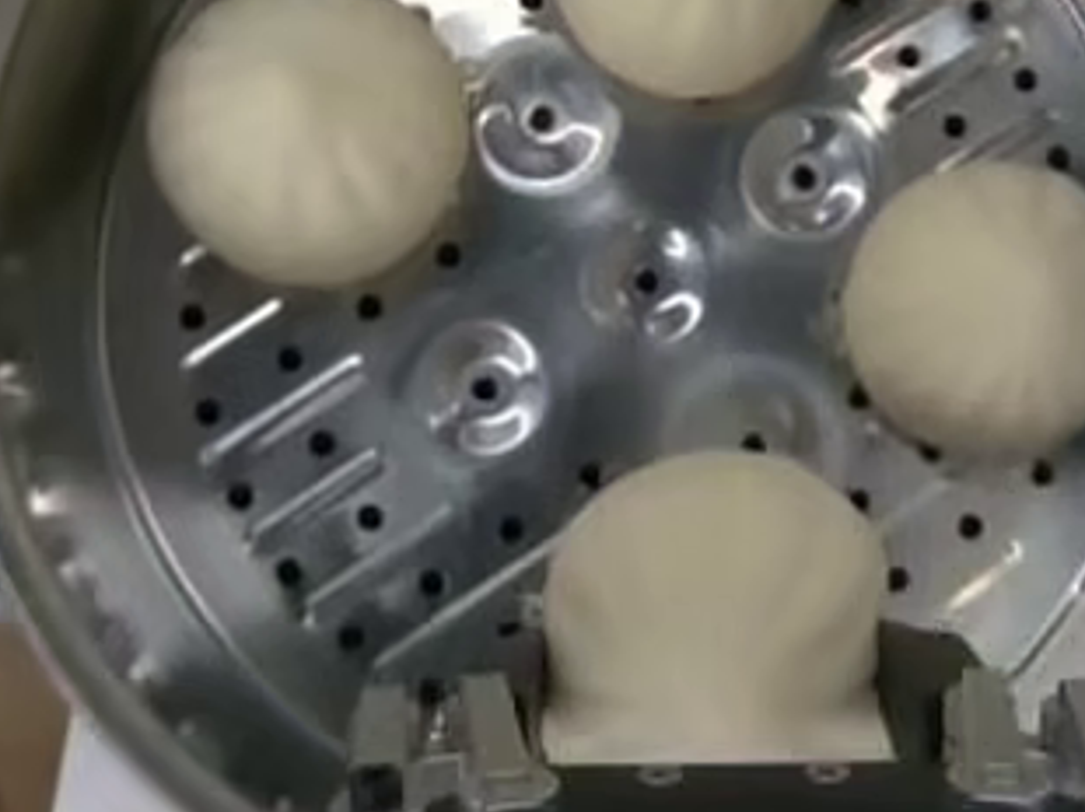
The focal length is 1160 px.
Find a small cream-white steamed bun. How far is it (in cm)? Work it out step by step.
Position in the image: (309, 96)
Opposite edges: (196, 16), (419, 239)
Size in pixels = √((419 - 196)² + (239 - 16)²) = 315 px
Actual size ≈ 7.3 cm
Depth = focal length × actual size / size in pixels = 1160 × 7.3 / 315 = 26.9 cm
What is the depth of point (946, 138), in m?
0.298
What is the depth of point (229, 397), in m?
0.293
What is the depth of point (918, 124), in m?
0.299
